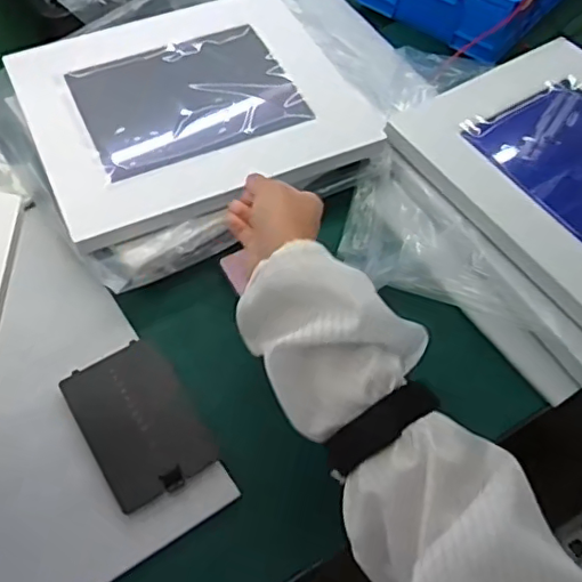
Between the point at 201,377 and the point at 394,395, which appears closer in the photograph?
the point at 394,395

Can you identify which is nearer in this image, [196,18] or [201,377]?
[201,377]

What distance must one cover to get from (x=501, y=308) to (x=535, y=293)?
0.173 ft

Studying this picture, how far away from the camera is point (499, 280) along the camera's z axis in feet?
1.910

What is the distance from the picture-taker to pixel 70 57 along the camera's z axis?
0.615 metres

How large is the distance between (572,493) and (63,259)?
816mm

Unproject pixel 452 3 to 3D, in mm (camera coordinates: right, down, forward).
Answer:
(177, -317, 715)

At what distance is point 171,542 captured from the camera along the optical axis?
0.451m

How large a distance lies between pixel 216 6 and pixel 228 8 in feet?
0.045

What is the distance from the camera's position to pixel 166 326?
0.540m

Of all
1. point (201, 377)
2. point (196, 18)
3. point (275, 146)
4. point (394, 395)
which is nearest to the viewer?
point (394, 395)

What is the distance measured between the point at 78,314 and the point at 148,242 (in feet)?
0.295

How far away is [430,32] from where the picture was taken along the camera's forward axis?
0.767 m

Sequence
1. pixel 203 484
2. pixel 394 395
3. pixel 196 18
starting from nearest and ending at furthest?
pixel 394 395, pixel 203 484, pixel 196 18

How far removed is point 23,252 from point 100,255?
0.082 metres

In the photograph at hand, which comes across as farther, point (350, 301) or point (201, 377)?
point (201, 377)

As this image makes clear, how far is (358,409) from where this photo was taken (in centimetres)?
37.2

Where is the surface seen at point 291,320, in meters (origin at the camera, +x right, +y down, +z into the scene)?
(0.000, 0.018, 0.388)

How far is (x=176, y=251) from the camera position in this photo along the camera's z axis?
53.4cm

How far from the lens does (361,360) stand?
37.8 centimetres

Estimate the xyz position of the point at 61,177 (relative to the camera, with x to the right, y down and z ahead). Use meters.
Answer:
(-0.205, -0.101, 0.549)

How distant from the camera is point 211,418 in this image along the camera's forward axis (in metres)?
0.510

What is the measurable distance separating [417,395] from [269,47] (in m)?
0.427
